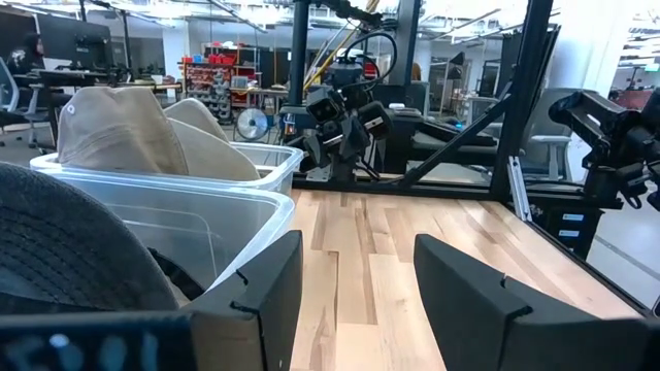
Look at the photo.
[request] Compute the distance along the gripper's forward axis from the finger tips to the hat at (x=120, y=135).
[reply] 22 cm forward.
